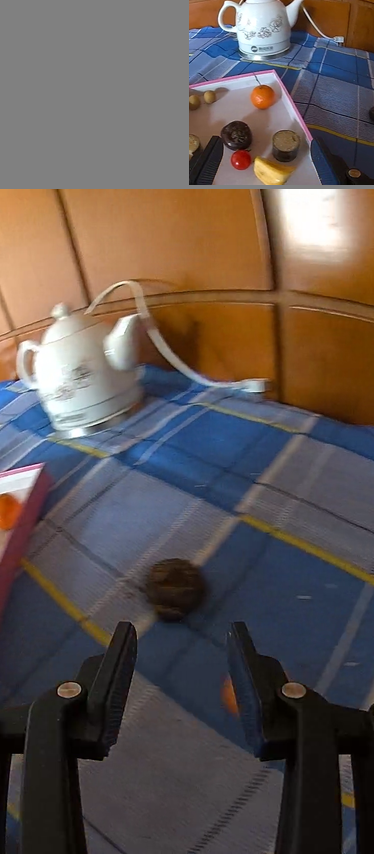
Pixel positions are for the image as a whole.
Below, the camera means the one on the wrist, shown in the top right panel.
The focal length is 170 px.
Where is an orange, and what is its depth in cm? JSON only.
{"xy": [262, 96], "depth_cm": 27.7}
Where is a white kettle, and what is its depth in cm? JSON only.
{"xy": [260, 29], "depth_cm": 38.7}
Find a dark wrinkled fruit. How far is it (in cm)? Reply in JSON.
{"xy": [236, 134], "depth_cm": 22.0}
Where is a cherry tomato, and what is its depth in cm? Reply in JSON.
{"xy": [241, 159], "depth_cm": 19.3}
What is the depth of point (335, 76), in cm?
36.2
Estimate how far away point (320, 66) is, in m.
0.392
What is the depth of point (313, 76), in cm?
36.2
